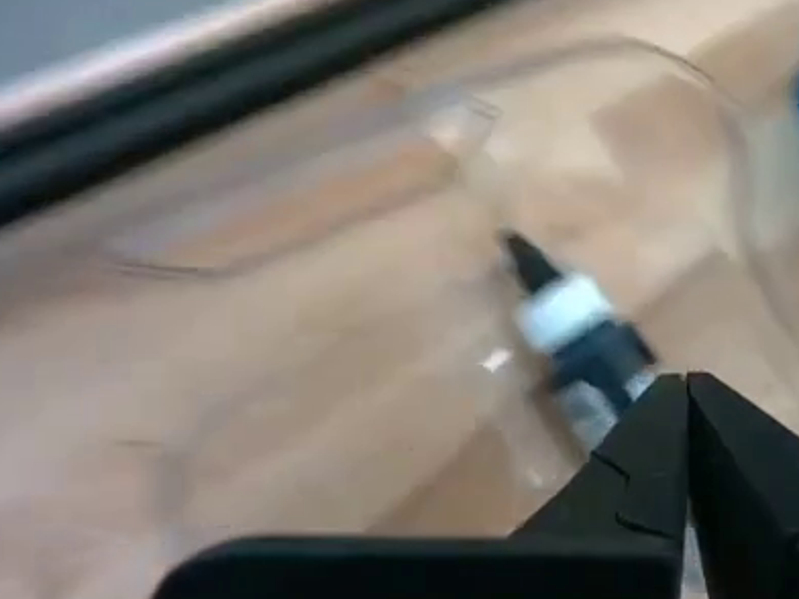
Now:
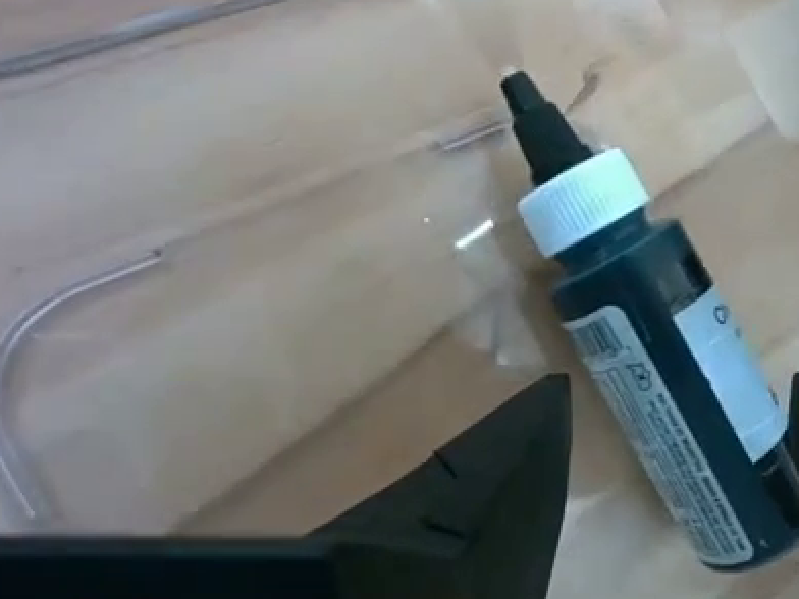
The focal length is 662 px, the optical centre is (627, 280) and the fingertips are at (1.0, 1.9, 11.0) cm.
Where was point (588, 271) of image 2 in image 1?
[568, 359]
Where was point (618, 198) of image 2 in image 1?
[586, 305]
